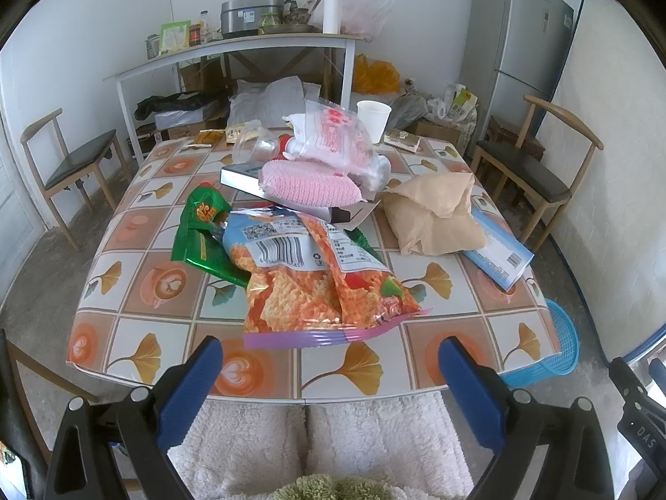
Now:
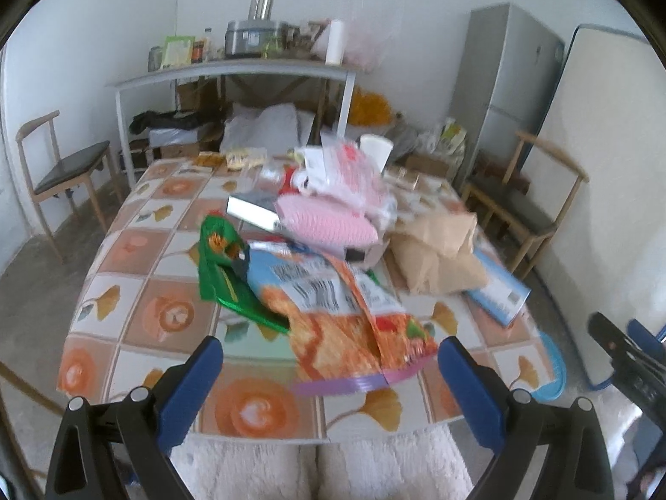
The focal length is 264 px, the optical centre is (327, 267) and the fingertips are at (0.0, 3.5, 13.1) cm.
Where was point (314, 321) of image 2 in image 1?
[268, 275]
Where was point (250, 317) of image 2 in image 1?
[220, 276]
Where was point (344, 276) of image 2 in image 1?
[314, 234]
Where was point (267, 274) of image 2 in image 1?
[237, 235]
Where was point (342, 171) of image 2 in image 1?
[323, 133]
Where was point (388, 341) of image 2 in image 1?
[357, 298]
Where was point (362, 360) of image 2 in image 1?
[316, 315]
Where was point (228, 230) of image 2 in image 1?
[217, 200]
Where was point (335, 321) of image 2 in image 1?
[294, 276]
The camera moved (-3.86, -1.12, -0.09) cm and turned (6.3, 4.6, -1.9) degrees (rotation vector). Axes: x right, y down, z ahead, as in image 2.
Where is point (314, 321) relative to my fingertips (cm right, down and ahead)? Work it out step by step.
Same point in image 1: (268, 275)
Lens distortion: small
With the camera's turn undone = (268, 275) rotated by (-6.3, -4.6, 1.9) degrees = (244, 302)
Disparity in x = 244 − 314 = -70 px
Pixels from centre = 244 − 327 = -83 px
Depth = (focal length × move right − pixels from centre × move ahead) / disparity = (264 × (-3.86) − (-83) × (-0.09)) / (-70) = (-1019.04 − 7.47) / (-70) = -1026.51 / (-70) = 14.7 cm
Right of the camera = (x − centre x) × depth / focal length = (314 − 327) × 14.7 / 264 = -0.7 cm
Down from the camera = (y − centre y) × depth / focal length = (321 − 267) × 14.7 / 264 = 3.0 cm
From the fingertips = (right, down, depth) − fingertips = (-0.7, 3.0, 14.7) − (0.0, 3.5, 13.1) = (-0.7, -0.5, 1.6) cm
Would the fingertips close on that exact spot? no
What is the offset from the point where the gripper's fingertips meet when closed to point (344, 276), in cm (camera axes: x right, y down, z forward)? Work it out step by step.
Same point in image 1: (314, 234)
Lens distortion: small
With the camera's turn undone = (314, 234) rotated by (-6.3, -4.6, 1.9) degrees = (293, 262)
Disparity in x = 293 − 344 = -51 px
Pixels from centre = 293 − 327 = -34 px
Depth = (focal length × move right − pixels from centre × move ahead) / disparity = (264 × (-3.86) − (-34) × (-0.09)) / (-51) = (-1019.04 − 3.06) / (-51) = -1022.1 / (-51) = 20.0 cm
Right of the camera = (x − centre x) × depth / focal length = (344 − 327) × 20.0 / 264 = 1.3 cm
Down from the camera = (y − centre y) × depth / focal length = (276 − 267) × 20.0 / 264 = 0.7 cm
From the fingertips = (right, down, depth) − fingertips = (1.3, 0.7, 20.0) − (0.0, 3.5, 13.1) = (1.3, -2.8, 6.9) cm
Would the fingertips close on that exact spot? no
